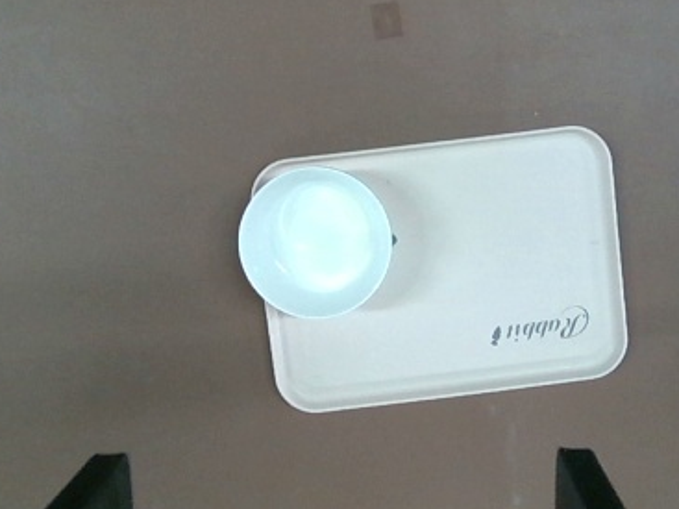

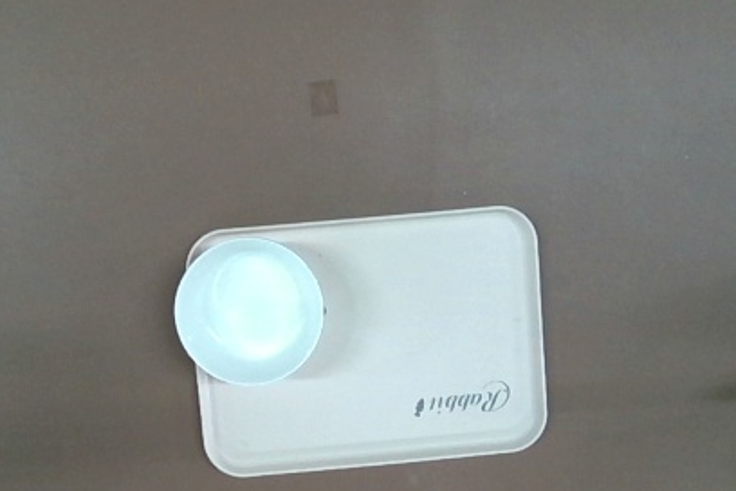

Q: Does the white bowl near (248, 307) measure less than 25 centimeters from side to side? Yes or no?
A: yes
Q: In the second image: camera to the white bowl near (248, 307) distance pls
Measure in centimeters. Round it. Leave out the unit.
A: 59
